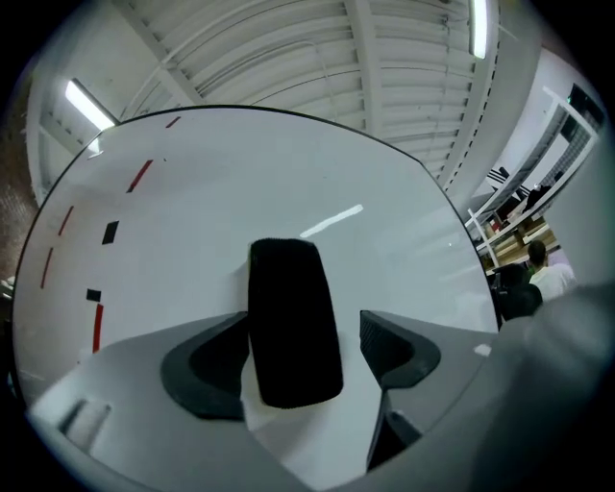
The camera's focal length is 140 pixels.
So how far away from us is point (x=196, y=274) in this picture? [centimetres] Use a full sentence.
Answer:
From where the picture was taken, point (x=196, y=274) is about 10.6 cm away.
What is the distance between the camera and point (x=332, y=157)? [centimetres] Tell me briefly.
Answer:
From the lens, point (x=332, y=157) is about 24.9 cm away.
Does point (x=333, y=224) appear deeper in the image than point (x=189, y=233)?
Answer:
Yes
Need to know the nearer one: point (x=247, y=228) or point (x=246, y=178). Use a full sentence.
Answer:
Weighing point (x=247, y=228) against point (x=246, y=178) for camera distance, the nearer is point (x=247, y=228).
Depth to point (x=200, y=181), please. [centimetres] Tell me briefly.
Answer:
The depth at point (x=200, y=181) is 14.7 cm.
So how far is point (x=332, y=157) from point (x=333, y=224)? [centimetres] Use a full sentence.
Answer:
Measured point to point, point (x=332, y=157) and point (x=333, y=224) are 16.3 cm apart.
